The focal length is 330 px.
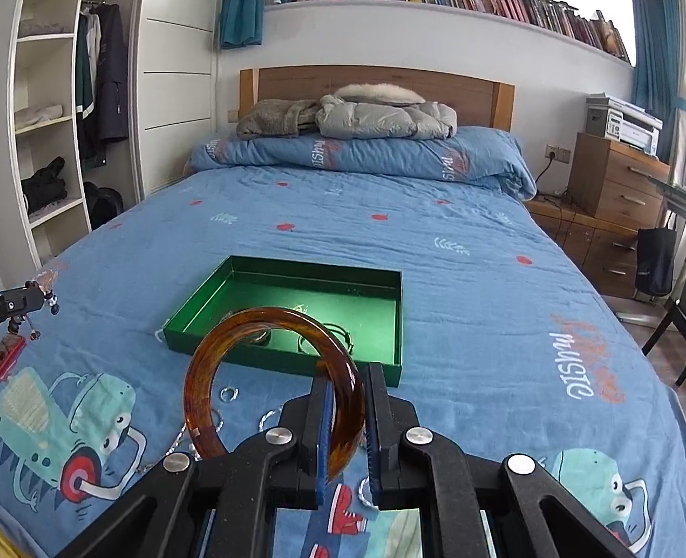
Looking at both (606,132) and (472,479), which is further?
(606,132)

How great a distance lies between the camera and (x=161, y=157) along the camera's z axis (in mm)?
1475

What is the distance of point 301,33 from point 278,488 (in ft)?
6.86

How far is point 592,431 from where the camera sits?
0.909ft

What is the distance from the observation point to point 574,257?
1.44 meters

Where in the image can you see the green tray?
(396, 327)

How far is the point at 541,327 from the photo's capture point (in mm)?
464

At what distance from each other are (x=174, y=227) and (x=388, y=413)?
831mm

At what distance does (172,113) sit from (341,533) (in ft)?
6.29

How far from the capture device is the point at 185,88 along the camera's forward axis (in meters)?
1.51

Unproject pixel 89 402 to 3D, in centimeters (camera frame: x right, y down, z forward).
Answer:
(-31.6, 15.0, 30.2)

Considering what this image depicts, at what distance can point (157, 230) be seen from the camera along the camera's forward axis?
2.462 ft

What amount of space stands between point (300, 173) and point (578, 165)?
1561 mm

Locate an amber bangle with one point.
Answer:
(211, 359)

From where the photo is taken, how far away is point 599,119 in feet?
4.05

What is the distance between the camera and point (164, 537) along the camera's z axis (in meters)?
0.04

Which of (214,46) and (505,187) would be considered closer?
(505,187)

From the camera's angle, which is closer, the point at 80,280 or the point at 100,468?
the point at 100,468

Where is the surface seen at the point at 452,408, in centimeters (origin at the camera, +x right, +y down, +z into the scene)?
(12.0, 14.2, 33.3)
